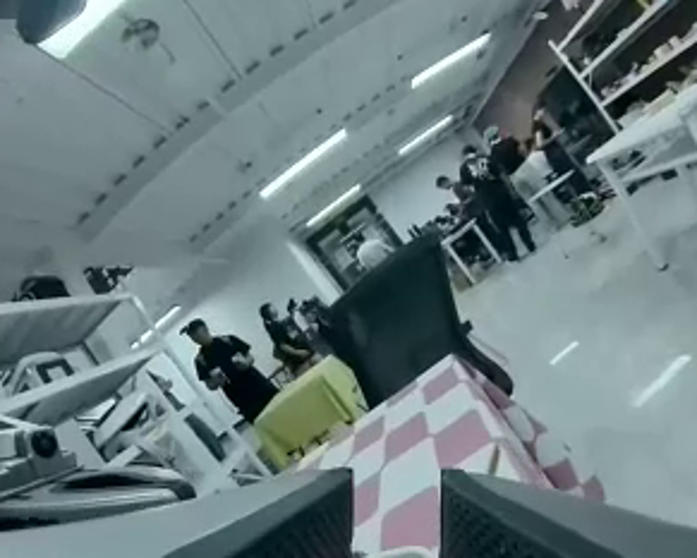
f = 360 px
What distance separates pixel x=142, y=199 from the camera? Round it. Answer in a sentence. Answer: It's about 296 centimetres away.
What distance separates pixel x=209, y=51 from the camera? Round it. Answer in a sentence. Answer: It's about 229 centimetres away.
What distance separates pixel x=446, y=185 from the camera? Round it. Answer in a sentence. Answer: It's about 422 centimetres away.
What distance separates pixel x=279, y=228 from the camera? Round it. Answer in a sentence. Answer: It's about 460 centimetres away.
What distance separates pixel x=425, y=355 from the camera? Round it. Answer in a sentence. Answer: It's about 100 centimetres away.
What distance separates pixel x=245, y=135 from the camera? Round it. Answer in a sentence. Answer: It's about 345 centimetres away.
